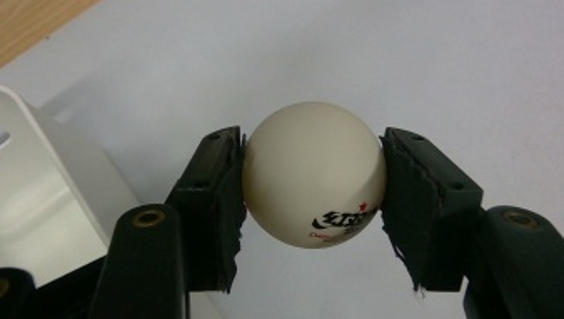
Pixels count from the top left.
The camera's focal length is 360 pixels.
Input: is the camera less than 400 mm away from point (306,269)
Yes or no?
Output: yes
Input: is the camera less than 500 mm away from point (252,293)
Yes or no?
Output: yes
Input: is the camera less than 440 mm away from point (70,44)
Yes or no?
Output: yes
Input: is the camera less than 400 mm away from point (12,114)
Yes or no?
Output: yes
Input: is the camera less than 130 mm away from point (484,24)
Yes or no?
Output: no
